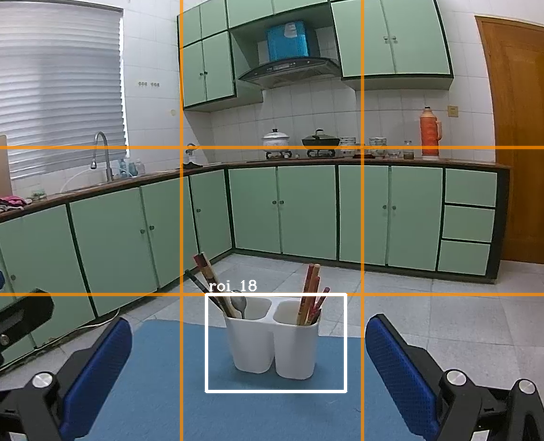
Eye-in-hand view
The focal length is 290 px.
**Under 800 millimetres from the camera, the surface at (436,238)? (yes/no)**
No.

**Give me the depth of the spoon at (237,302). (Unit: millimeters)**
477

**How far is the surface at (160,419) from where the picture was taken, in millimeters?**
342

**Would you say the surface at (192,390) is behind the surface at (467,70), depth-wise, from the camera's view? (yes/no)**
No.

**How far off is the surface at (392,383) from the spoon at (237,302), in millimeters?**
407

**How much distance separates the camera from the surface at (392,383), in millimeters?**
91

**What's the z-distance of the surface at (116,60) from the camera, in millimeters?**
1894

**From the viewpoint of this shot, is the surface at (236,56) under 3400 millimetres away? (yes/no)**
Yes.

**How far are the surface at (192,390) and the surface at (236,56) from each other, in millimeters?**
2525

